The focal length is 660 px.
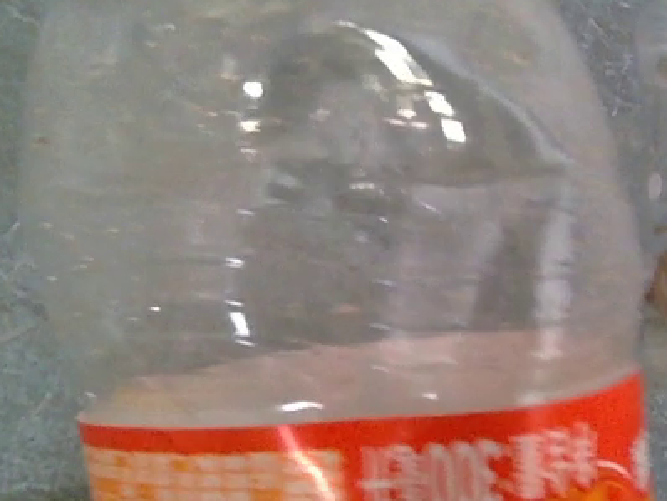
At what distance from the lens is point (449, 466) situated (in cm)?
5.2

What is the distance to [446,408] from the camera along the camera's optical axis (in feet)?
0.175

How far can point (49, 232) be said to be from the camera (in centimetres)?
10.1

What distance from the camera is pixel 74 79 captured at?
106 millimetres

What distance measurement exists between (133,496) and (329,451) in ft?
0.065

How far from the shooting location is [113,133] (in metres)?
0.100

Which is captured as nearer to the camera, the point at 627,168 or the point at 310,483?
the point at 310,483

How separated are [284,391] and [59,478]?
57mm

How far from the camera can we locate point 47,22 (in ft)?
0.356

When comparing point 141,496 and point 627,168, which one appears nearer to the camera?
point 141,496

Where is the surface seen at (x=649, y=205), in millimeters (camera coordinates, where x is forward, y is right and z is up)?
(119, 59, 9)

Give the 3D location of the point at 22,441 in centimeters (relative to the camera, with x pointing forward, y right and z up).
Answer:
(9.7, -4.4, -2.7)

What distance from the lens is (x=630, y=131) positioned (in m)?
0.121

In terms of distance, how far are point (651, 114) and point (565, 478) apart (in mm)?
92

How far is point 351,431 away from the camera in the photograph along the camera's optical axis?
0.054m

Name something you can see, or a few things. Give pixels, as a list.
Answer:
- orange-label bottle (337, 309)

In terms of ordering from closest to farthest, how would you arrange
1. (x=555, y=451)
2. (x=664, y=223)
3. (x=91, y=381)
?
(x=555, y=451) → (x=91, y=381) → (x=664, y=223)
